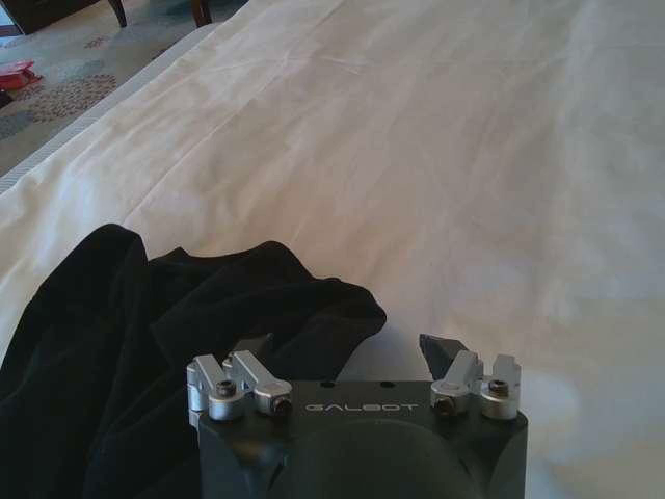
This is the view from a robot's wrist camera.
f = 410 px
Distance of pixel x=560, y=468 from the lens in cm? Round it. Approx. 22 cm
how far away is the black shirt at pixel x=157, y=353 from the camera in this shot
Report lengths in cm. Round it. Approx. 25 cm
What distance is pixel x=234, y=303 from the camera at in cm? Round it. Approx. 26 cm
